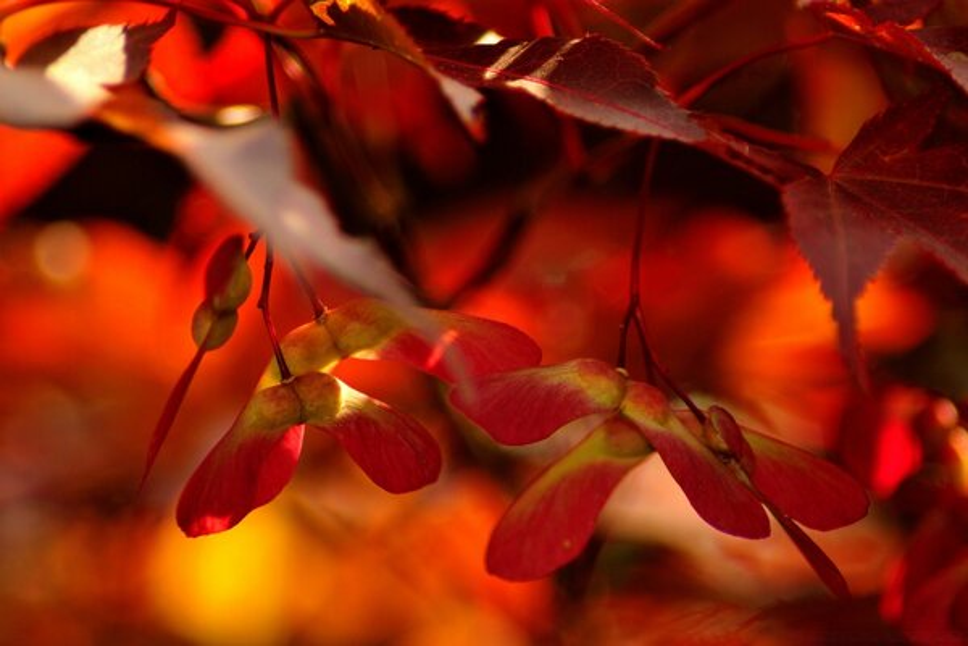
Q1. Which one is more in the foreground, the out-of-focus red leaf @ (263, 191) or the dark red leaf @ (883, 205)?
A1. out-of-focus red leaf

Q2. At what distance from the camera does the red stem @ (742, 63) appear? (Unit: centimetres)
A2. 17.9

